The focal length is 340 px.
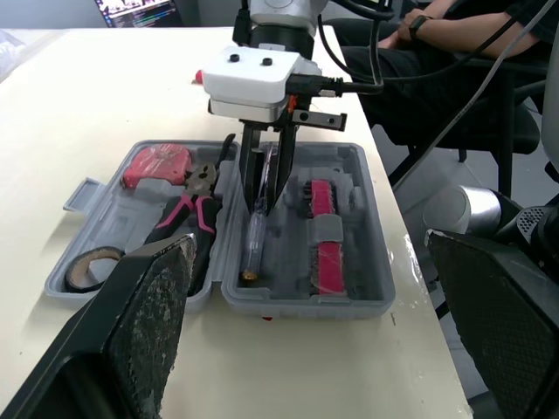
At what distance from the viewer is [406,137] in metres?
0.908

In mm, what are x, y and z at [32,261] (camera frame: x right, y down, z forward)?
(-203, 42, 275)

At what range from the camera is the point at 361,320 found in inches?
9.16

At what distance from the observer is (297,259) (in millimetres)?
262

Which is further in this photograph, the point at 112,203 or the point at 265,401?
the point at 112,203

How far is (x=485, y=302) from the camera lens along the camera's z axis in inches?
2.94

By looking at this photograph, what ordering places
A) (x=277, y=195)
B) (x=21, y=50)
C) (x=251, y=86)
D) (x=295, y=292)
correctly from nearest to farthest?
(x=251, y=86) → (x=295, y=292) → (x=277, y=195) → (x=21, y=50)

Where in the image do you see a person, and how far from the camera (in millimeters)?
[453, 48], 818 millimeters

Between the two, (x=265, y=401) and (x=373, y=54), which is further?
(x=373, y=54)

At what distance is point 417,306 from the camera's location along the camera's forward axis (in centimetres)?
24.0

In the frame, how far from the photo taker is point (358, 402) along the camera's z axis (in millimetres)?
198

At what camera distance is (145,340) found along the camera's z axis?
6.6 cm

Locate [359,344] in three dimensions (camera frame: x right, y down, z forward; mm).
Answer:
(49, 87, 222)

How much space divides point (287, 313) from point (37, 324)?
17.4 centimetres

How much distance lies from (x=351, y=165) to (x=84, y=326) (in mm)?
305

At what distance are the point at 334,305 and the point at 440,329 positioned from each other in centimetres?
7.5

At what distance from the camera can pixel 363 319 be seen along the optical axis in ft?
0.765

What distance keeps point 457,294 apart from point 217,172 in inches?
10.23
